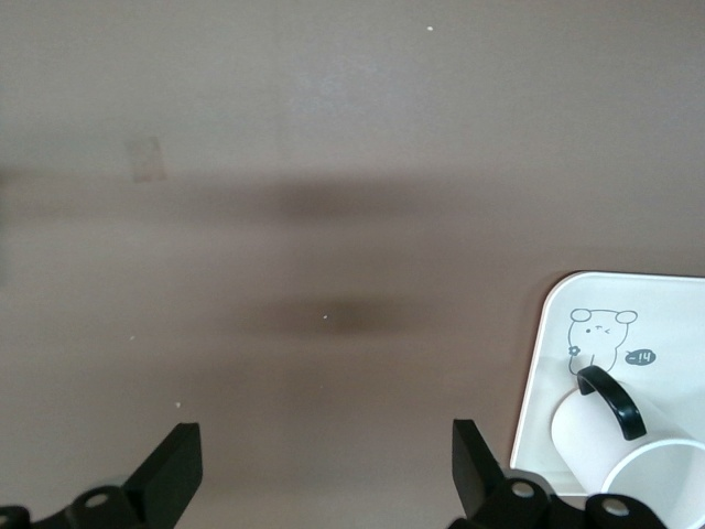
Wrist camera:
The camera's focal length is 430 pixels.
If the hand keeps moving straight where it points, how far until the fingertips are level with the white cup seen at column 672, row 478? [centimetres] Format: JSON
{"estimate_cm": 17.4}
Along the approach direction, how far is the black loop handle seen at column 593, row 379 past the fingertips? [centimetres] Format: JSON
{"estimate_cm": 16.0}
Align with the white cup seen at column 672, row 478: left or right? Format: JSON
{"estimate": "right"}
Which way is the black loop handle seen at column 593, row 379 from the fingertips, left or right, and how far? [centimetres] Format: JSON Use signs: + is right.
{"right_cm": 19.3}
